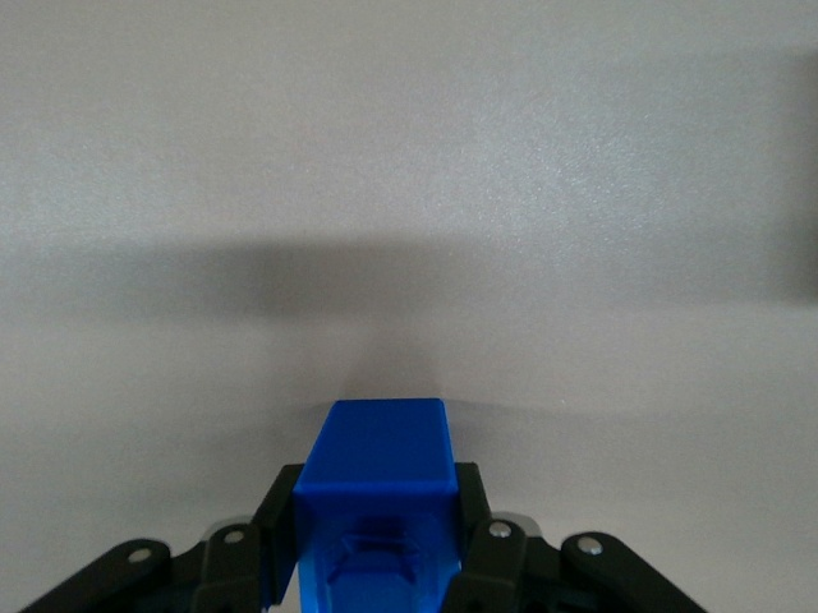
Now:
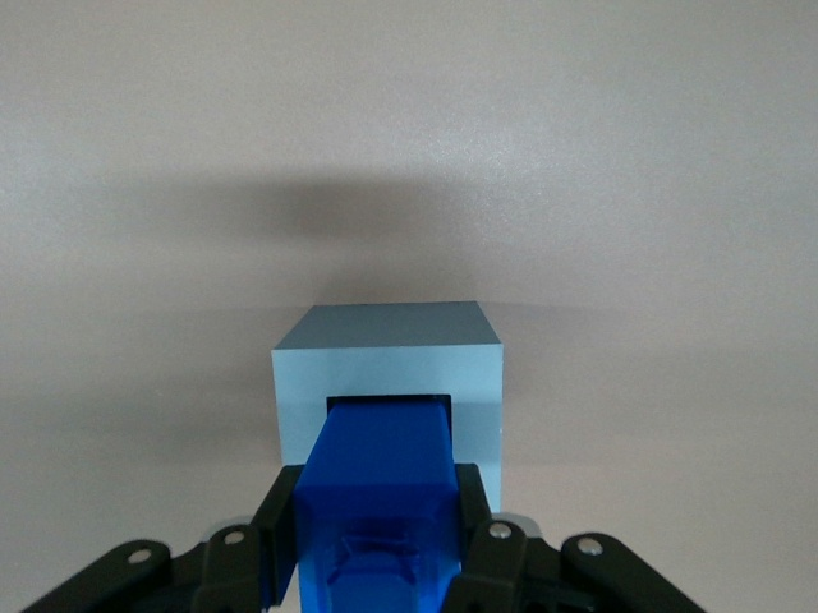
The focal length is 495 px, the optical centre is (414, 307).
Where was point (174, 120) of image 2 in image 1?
out of view
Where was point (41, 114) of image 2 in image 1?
out of view
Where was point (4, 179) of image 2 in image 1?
out of view
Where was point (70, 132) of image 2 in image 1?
out of view
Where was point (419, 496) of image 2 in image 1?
moved
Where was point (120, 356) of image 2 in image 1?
[566, 135]
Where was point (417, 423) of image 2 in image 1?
moved
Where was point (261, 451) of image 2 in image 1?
[758, 285]
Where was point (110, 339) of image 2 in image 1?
[555, 106]
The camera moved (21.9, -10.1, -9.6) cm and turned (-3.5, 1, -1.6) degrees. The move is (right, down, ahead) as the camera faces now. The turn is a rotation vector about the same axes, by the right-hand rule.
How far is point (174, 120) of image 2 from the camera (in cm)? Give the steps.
Match in image 1: out of view, so can't triangulate
Depth: about 24.6 cm
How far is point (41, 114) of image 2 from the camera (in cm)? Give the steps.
Match in image 1: out of view, so can't triangulate
Depth: about 24.6 cm
